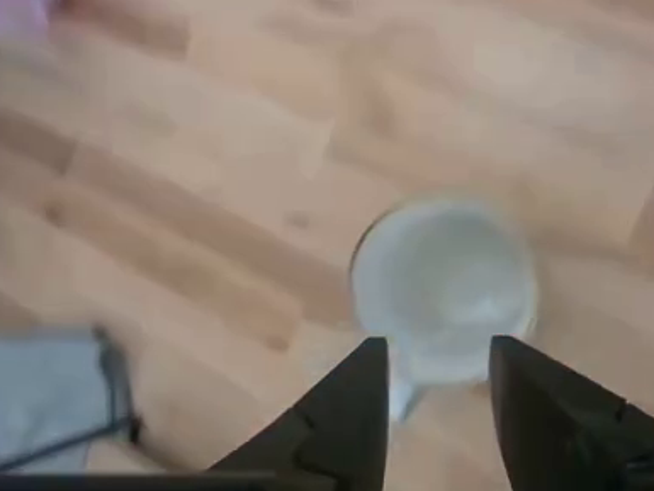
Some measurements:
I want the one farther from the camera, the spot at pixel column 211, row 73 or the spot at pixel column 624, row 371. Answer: Farther: the spot at pixel column 211, row 73
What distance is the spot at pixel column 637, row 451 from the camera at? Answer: Somewhere near 2.3 inches.
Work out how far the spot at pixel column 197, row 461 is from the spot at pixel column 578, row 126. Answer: I get 15.4 inches.
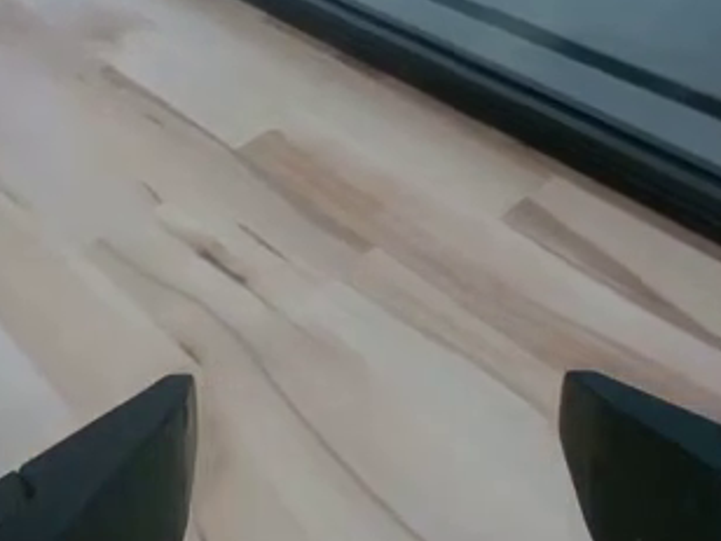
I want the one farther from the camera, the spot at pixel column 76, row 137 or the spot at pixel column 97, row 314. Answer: Farther: the spot at pixel column 76, row 137
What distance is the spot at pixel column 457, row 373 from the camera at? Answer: Somewhere near 10.6 inches.
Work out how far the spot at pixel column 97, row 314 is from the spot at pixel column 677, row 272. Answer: I get 8.8 inches.
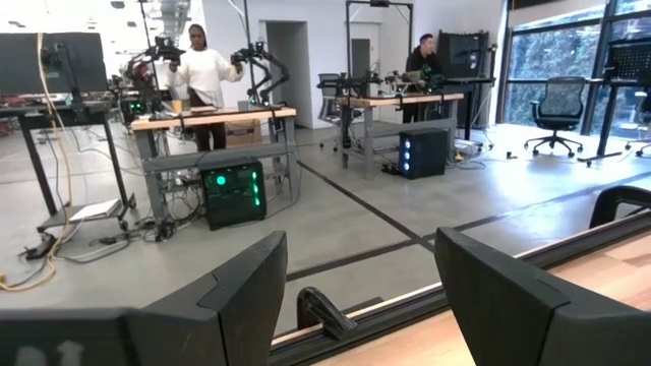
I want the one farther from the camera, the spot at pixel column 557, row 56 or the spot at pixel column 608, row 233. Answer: Farther: the spot at pixel column 557, row 56
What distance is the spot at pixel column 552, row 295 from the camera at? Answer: Somewhere near 2.4 inches.
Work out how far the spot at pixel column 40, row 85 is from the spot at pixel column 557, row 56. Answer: I get 231.1 inches.
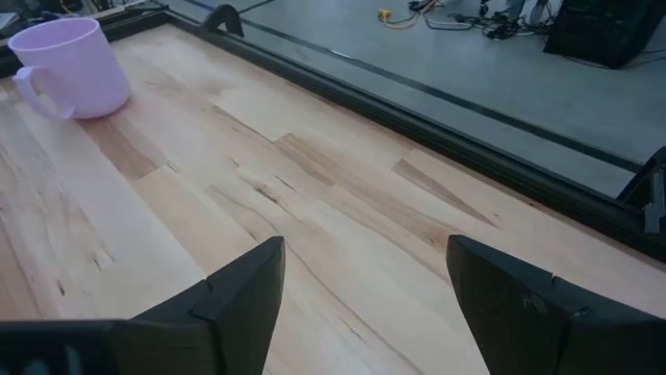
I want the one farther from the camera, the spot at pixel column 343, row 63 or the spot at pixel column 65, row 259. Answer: Farther: the spot at pixel column 343, row 63
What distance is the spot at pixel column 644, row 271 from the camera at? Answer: Somewhere near 9.2 inches.
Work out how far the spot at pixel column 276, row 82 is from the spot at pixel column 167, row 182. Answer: I get 7.8 inches.
